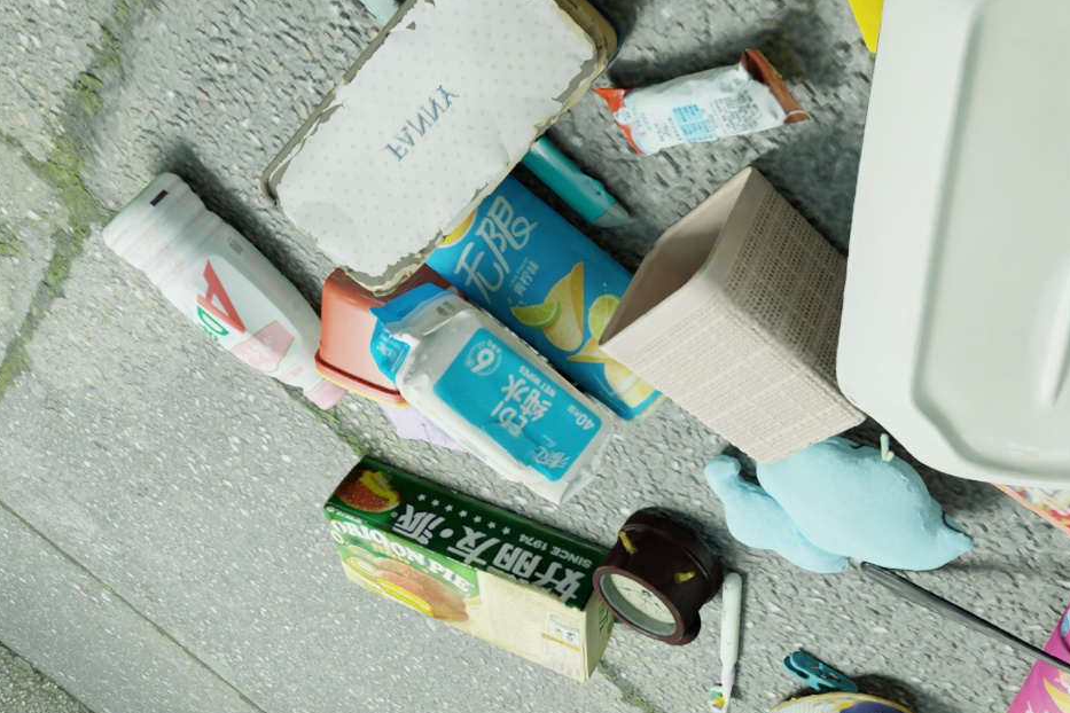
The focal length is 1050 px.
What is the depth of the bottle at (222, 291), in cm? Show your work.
Opposite edges: (132, 201), (343, 396)
Actual size ≈ 20.4 cm
Apparent size = √((343 − 132)² + (396 − 201)²) = 287 px
Depth = focal length × actual size / apparent size = 1050 × 20.4 / 287 = 74.6 cm
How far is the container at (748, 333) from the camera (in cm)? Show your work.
Opposite edges: (662, 233), (855, 427)
Actual size ≈ 13.5 cm
Apparent size = √((855 − 662)² + (427 − 233)²) = 274 px
Depth = focal length × actual size / apparent size = 1050 × 13.5 / 274 = 51.7 cm
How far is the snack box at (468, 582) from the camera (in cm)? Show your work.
Opposite edges: (325, 501), (613, 624)
Actual size ≈ 25.8 cm
Apparent size = √((613 − 325)² + (624 − 501)²) = 313 px
Depth = focal length × actual size / apparent size = 1050 × 25.8 / 313 = 86.5 cm
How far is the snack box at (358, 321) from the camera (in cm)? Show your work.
Opposite edges: (406, 281), (405, 405)
Actual size ≈ 7.8 cm
Apparent size = √((406 − 405)² + (405 − 281)²) = 124 px
Depth = focal length × actual size / apparent size = 1050 × 7.8 / 124 = 66.0 cm
